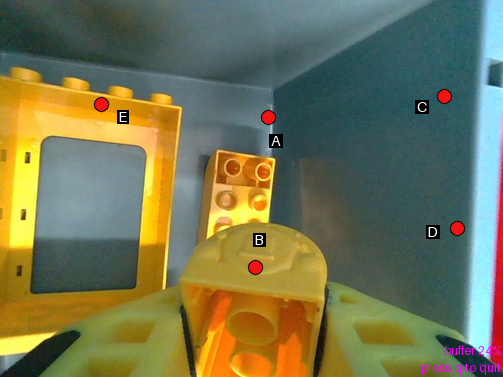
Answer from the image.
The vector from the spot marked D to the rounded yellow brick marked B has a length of 2.2 inches.
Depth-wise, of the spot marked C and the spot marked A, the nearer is the spot marked C.
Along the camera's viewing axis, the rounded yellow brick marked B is 2.7 inches out.
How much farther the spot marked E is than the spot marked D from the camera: 1.8 inches.
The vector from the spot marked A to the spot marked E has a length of 3.5 inches.
